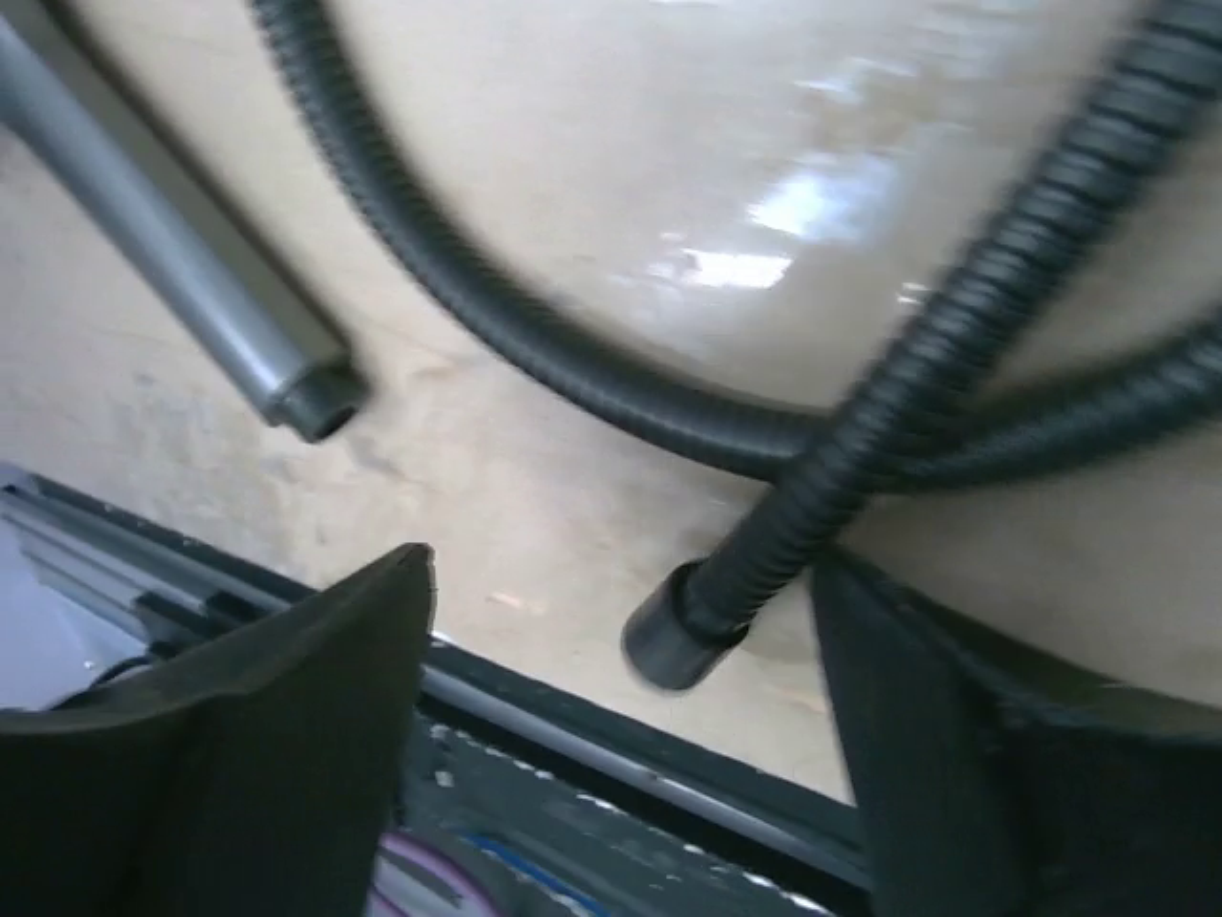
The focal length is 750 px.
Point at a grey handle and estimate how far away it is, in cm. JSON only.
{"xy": [287, 362], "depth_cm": 19.6}
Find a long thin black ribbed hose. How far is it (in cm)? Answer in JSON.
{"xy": [1007, 276], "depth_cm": 9.6}
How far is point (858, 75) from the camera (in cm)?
10.8
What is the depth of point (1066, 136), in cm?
9.0
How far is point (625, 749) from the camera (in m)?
0.226
